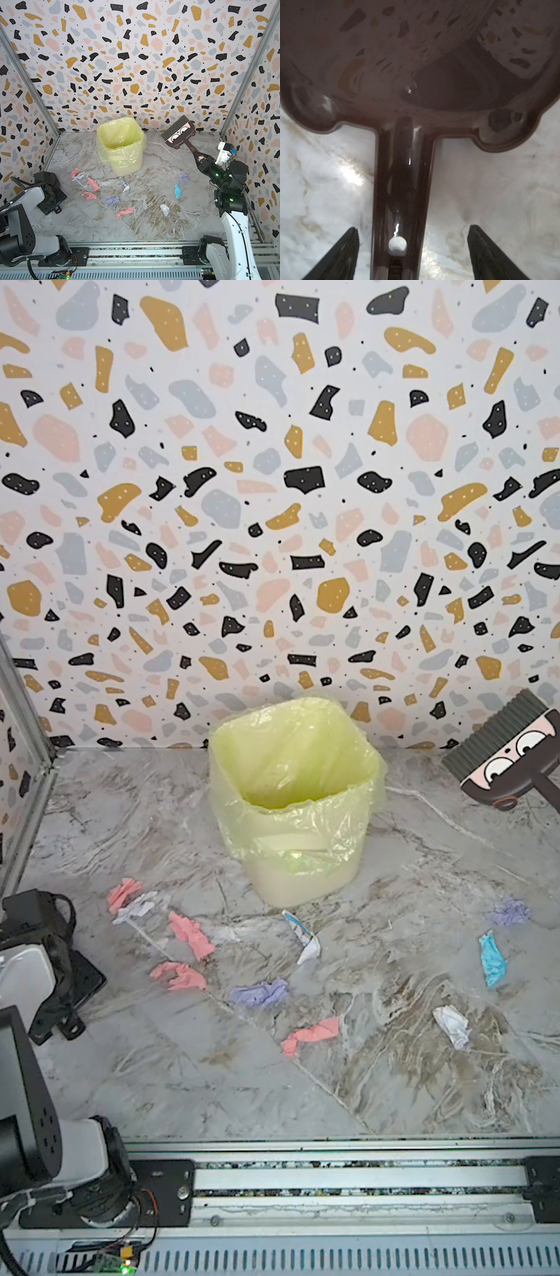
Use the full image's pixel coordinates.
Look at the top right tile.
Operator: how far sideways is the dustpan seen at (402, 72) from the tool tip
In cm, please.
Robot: left 0.5
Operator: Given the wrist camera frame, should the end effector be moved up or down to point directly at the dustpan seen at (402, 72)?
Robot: up
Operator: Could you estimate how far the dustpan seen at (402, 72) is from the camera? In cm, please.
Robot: 8.8
